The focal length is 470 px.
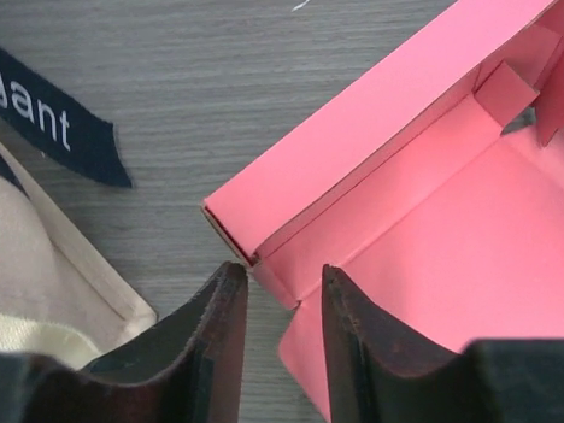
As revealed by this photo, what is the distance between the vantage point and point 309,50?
9.35 inches

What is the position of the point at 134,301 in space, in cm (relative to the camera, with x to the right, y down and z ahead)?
(-6.4, 3.9, 20.7)

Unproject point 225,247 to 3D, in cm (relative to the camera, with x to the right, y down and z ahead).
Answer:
(-2.5, 1.6, 21.3)

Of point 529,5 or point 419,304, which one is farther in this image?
point 419,304

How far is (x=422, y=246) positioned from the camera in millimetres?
195

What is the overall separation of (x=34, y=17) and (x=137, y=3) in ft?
0.20

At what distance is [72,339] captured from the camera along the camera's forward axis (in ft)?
0.62

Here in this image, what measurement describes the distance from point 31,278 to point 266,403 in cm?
10.1

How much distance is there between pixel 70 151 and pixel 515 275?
186mm

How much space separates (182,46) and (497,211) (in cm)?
17.4

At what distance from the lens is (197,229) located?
217 millimetres

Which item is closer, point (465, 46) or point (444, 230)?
point (465, 46)

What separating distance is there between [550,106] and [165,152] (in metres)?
0.17

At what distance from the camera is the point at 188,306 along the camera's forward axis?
0.11 meters

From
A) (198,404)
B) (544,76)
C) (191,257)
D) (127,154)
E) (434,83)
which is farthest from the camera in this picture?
(127,154)

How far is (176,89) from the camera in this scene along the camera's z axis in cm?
24.1

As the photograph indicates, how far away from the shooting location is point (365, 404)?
0.200 feet

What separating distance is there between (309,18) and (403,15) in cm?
4.7

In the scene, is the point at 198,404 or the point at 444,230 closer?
the point at 198,404

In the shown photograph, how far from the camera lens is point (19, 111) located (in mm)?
166

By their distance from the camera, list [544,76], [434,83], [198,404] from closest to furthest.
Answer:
[198,404], [434,83], [544,76]

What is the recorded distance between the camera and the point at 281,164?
5.25 inches

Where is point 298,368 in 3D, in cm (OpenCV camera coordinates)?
(0.7, 6.4, 19.1)
